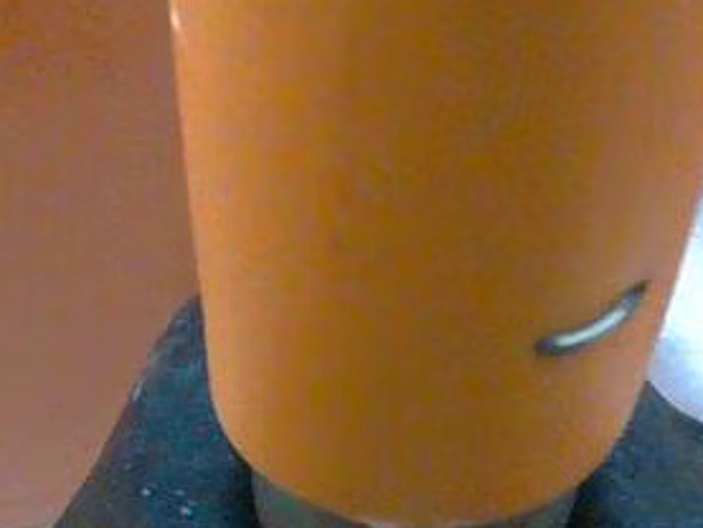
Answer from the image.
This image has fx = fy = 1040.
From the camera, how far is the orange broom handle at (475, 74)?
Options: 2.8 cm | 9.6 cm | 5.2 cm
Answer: 5.2 cm
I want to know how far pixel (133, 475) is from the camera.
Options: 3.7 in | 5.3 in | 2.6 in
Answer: 2.6 in
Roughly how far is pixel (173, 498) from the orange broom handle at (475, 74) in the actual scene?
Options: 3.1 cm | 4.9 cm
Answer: 3.1 cm
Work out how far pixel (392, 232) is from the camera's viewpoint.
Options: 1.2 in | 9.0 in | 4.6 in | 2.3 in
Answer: 2.3 in
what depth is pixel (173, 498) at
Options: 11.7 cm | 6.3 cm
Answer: 6.3 cm
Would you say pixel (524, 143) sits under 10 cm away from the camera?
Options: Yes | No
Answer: Yes
